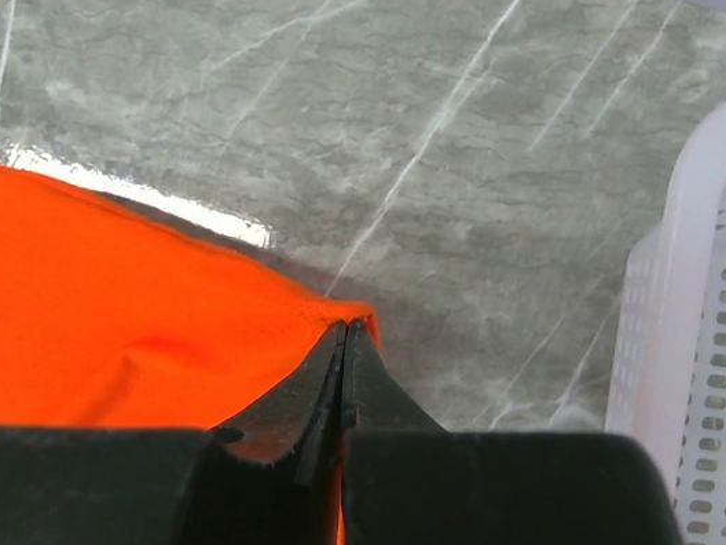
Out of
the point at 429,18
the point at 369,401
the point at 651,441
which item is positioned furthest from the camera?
the point at 429,18

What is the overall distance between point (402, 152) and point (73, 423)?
19.6cm

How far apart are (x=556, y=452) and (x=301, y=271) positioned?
8.58 inches

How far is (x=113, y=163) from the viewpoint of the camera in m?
0.25

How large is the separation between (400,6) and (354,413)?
0.21 meters

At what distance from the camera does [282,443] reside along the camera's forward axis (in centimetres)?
7.2

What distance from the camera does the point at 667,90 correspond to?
0.799 feet

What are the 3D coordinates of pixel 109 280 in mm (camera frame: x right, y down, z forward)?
(-115, 3, 245)

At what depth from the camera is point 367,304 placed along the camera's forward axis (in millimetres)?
247

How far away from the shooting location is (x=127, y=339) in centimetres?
24.5

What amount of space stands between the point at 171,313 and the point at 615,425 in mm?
197

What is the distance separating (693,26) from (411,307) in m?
0.18

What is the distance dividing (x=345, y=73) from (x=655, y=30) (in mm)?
143

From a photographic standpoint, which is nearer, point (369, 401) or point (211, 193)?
point (369, 401)

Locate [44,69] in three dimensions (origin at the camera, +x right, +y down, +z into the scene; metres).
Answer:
(-0.147, -0.094, 0.248)

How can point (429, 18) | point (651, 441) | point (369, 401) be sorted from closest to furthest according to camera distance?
point (369, 401)
point (651, 441)
point (429, 18)

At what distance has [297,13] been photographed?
246mm

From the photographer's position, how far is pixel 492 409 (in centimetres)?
24.7

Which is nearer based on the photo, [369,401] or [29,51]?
[369,401]

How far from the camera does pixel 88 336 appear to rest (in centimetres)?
24.7

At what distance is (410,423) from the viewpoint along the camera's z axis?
0.266ft

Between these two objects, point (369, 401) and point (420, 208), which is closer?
point (369, 401)

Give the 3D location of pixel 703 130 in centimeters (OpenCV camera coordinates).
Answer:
(9.1, -3.8, 14.2)
